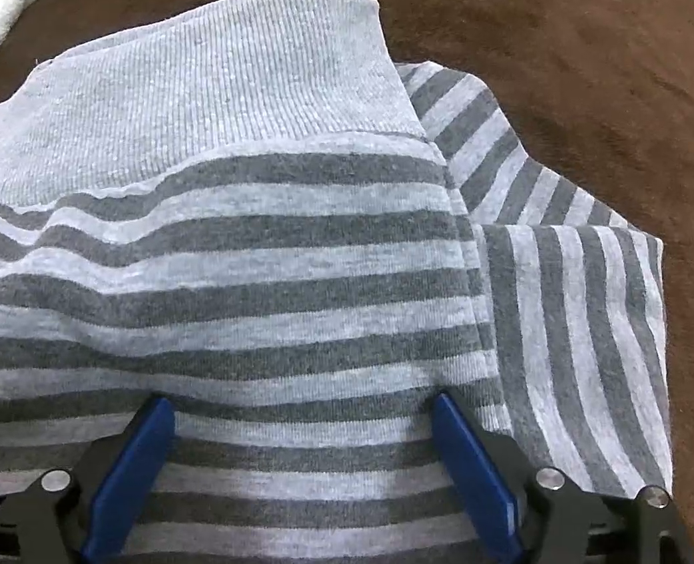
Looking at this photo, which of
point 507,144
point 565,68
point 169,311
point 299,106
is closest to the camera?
point 169,311

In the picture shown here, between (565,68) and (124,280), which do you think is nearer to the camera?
(124,280)

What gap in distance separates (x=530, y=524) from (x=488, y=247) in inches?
3.32

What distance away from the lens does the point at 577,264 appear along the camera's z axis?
0.431 feet

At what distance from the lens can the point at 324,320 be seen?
0.344 ft

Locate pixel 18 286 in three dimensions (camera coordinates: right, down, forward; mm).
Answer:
(-91, 1, 91)

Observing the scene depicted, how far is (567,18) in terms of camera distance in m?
0.211

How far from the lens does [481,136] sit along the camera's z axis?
149 mm

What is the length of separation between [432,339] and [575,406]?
0.188 ft

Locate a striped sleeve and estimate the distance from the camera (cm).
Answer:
[571, 323], 12.6 cm

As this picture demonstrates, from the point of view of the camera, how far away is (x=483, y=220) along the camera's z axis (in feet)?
0.468

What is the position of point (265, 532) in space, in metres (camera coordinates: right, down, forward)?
(-0.020, 0.064, 0.093)

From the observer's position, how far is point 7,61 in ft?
0.735

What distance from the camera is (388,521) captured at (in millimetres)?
95

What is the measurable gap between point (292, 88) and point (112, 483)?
0.121 meters

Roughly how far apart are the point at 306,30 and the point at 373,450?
0.441 ft

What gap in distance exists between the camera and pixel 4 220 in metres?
0.108

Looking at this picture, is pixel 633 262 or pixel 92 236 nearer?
pixel 92 236
